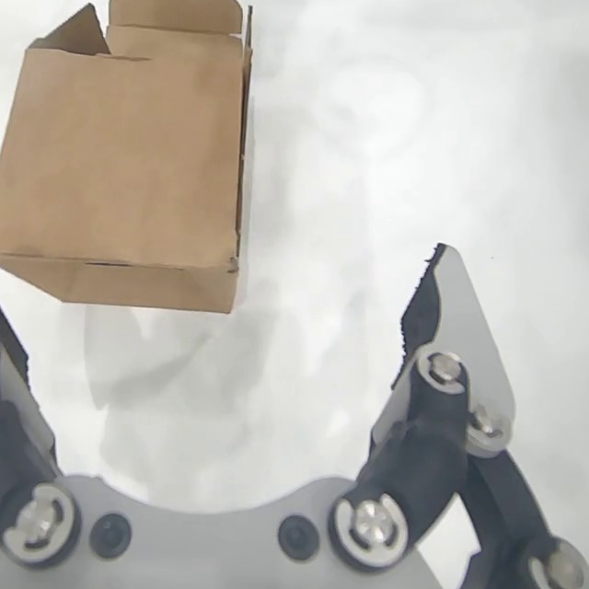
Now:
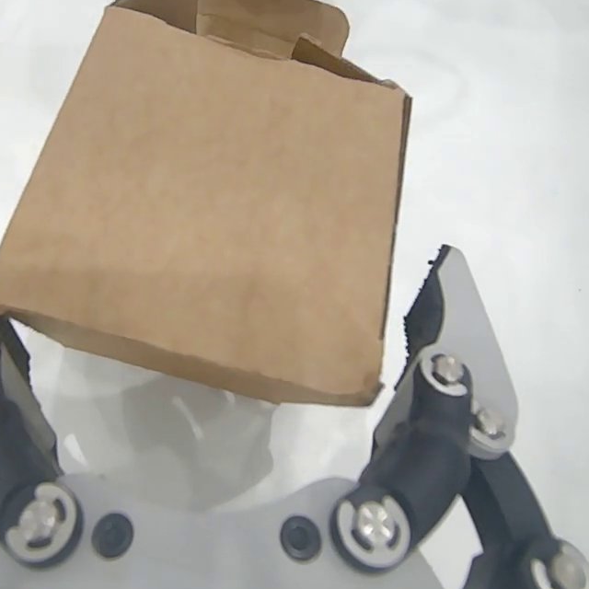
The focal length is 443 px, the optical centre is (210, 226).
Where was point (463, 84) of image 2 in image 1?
[406, 72]
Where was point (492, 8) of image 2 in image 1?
out of view
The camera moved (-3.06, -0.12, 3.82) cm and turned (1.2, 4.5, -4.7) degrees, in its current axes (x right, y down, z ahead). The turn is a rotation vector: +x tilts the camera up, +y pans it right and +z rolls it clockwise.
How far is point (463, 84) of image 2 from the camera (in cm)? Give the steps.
In image 1: (406, 72)
Lens distortion: too large to triangulate
Estimated depth ≈ 22.4 cm
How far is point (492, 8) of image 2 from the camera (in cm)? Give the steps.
In image 1: out of view, so can't triangulate
Estimated depth ≈ 24.8 cm
